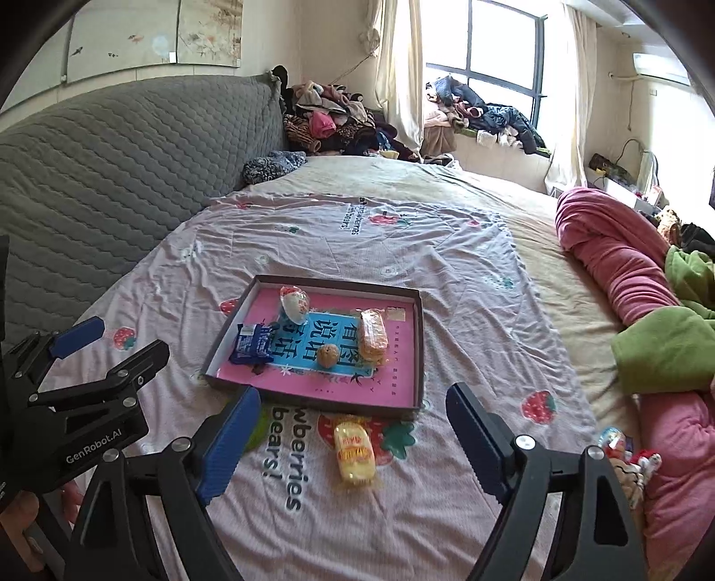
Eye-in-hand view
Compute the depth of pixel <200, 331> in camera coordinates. Pixel <200, 331> sits about 17.0 in away.
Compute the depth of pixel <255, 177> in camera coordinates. Pixel <255, 177> sits about 43.1 in away.
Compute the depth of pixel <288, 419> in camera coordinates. Pixel <288, 419> sits about 13.1 in away.
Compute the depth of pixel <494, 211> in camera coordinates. Pixel <494, 211> sits about 35.1 in away.
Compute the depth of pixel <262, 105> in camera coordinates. Pixel <262, 105> sits about 45.2 in away.
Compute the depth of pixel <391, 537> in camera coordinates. Pixel <391, 537> sits about 8.4 in away.
